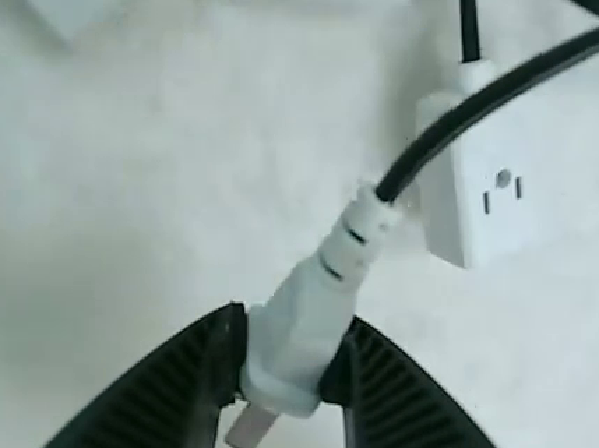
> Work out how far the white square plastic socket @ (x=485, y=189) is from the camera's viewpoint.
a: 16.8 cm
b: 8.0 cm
a
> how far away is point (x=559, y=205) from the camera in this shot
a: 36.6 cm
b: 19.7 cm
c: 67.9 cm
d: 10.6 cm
b
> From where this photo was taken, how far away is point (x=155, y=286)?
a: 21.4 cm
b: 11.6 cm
a
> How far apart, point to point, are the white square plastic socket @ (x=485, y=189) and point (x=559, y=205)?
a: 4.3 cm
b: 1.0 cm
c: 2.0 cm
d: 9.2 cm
a
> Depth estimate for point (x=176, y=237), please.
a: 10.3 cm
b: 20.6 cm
b
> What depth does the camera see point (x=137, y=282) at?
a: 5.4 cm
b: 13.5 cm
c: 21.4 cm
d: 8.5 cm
c
